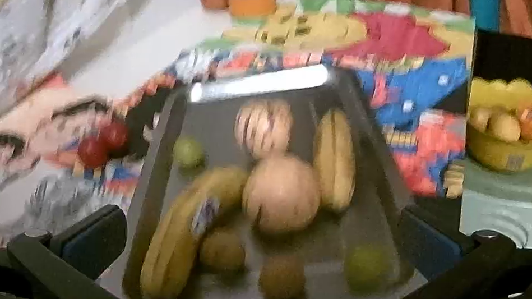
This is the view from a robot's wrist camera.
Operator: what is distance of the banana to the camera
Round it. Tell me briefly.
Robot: About 0.26 metres.
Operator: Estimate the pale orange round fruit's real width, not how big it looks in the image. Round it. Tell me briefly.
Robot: Something like 0.05 metres.
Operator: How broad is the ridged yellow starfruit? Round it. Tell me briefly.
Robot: Close to 0.03 metres.
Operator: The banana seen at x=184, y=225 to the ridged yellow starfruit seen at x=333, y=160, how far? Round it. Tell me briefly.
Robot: Approximately 0.12 metres.
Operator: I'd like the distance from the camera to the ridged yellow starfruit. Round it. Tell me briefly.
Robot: That's 0.30 metres.
